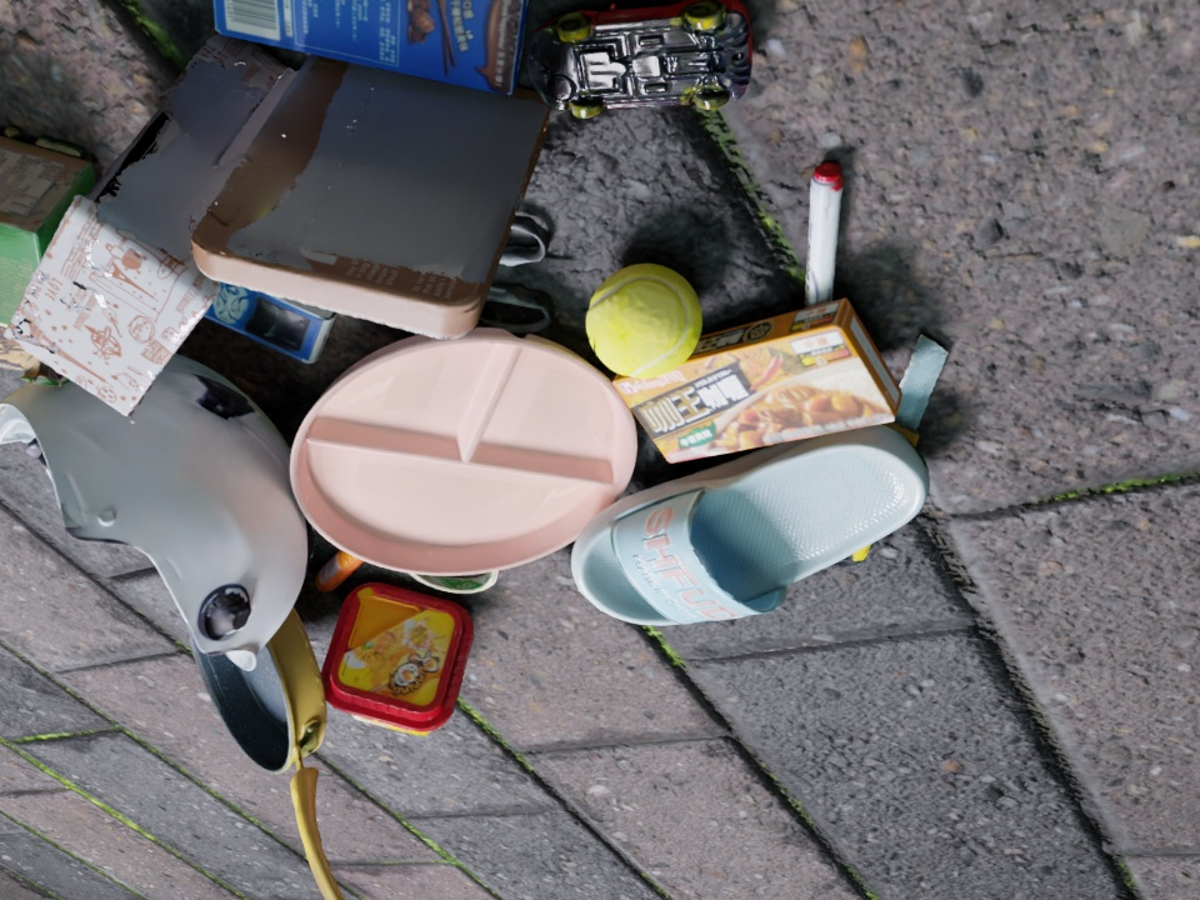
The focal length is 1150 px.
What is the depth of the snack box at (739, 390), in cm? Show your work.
Edges: (633, 415), (880, 353)
Physical span ≈ 15.1 cm
Span in the image = sqrt((880 - 633)^2 + (415 - 353)^2) = 255 px
Depth = focal length * physical span / span in the image = 1150 * 15.1 / 255 = 68.1 cm
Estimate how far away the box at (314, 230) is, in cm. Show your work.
Edges: (10, 337), (544, 107)
Physical span ≈ 29.3 cm
Span in the image = sqrt((544 - 10)^2 + (337 - 107)^2) = 581 px
Depth = focal length * physical span / span in the image = 1150 * 29.3 / 581 = 58.0 cm
